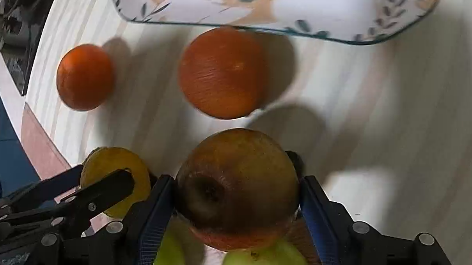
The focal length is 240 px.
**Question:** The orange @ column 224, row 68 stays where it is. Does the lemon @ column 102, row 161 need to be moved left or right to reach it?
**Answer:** right

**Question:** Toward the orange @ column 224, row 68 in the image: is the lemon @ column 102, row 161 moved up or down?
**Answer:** up

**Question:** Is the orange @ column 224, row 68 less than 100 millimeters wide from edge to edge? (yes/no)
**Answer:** yes

